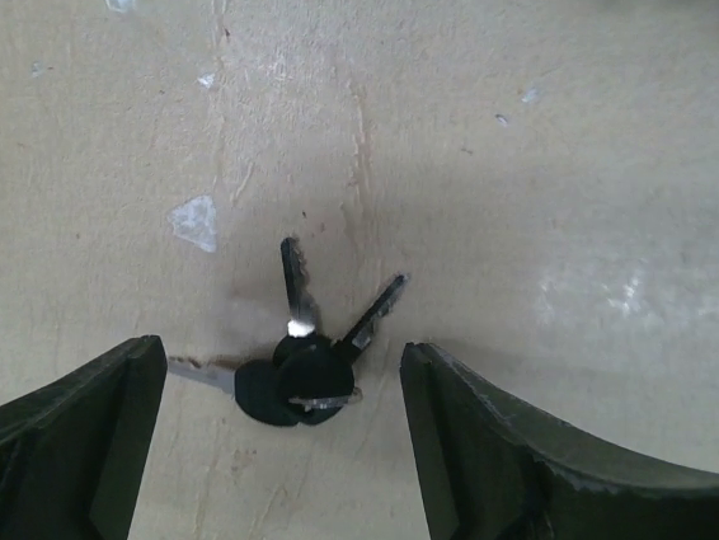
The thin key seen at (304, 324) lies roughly 0.8 inches from the fingertips.
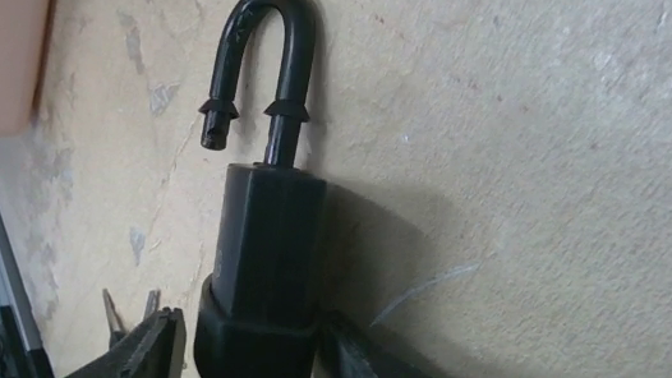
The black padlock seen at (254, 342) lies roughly 1.2 inches from the fingertips.
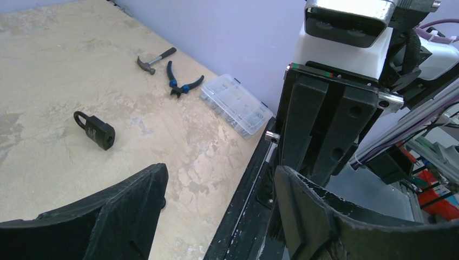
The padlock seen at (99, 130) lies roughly 14.3 inches from the fingertips.
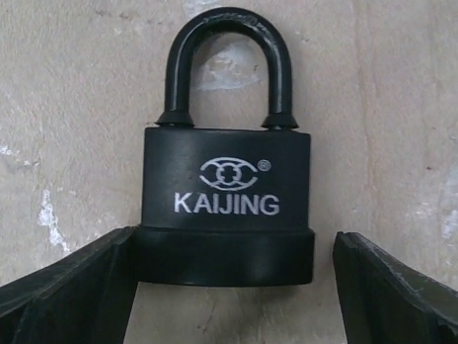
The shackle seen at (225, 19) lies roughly 2.9 inches from the fingertips.
